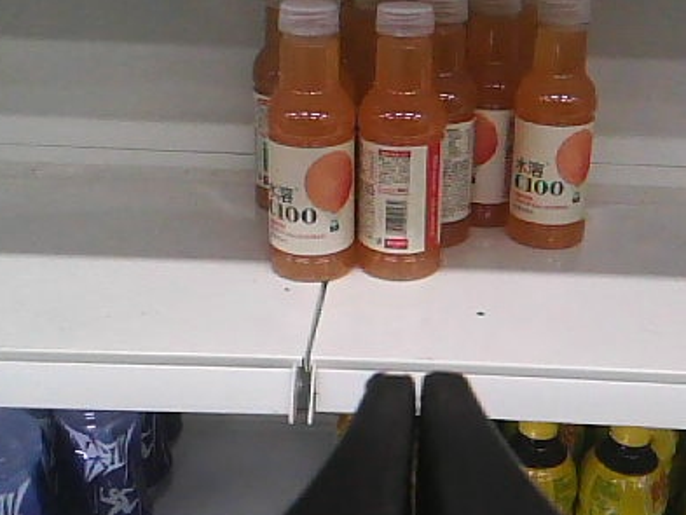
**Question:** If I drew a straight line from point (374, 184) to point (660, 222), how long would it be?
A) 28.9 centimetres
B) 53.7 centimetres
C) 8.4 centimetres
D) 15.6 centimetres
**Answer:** A)

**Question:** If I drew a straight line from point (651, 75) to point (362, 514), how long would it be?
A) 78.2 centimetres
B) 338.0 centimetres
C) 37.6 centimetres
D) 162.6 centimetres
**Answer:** A)

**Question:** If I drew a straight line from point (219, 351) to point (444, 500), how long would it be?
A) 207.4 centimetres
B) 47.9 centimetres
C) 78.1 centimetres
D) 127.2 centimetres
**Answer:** B)

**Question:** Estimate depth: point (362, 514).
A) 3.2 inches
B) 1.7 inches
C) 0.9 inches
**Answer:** A)

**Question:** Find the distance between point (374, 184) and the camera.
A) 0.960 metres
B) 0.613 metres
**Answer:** B)

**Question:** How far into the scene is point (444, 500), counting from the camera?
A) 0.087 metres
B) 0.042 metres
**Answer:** A)

